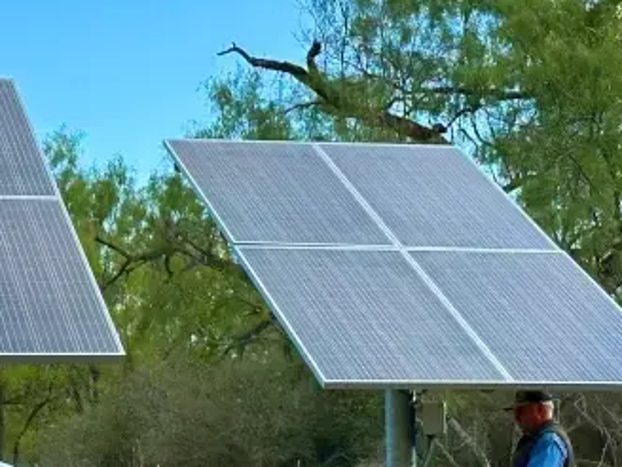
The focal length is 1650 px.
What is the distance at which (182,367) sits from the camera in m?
26.5

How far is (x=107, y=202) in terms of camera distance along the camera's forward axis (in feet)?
106

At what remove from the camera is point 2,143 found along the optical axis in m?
8.63

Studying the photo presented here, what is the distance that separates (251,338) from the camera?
2496 centimetres

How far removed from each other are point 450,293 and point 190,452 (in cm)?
1703

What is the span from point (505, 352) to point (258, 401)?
16776 millimetres

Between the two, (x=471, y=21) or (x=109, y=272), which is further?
(x=109, y=272)

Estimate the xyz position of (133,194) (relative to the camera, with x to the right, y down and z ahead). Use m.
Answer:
(-3.42, -0.75, 31.78)

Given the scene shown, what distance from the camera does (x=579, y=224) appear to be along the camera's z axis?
1926 centimetres

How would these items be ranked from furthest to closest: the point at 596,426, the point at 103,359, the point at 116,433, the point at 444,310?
the point at 116,433 > the point at 596,426 > the point at 444,310 > the point at 103,359

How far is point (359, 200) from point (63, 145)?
24.9m

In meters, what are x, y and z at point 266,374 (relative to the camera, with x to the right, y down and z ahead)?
(-0.67, 2.13, 24.96)

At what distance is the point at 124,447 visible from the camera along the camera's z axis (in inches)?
1088

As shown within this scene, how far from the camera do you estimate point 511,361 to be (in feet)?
25.8

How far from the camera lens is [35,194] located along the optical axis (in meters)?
8.12

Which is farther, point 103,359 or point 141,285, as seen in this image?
point 141,285

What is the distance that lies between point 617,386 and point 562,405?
12579 mm

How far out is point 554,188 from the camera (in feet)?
63.2

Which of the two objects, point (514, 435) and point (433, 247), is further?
point (514, 435)

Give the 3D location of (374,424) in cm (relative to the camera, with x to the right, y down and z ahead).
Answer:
(89, 267, 2331)

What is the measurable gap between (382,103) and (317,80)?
126 cm

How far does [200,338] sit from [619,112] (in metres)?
9.30

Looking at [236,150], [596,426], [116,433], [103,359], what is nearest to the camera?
[103,359]
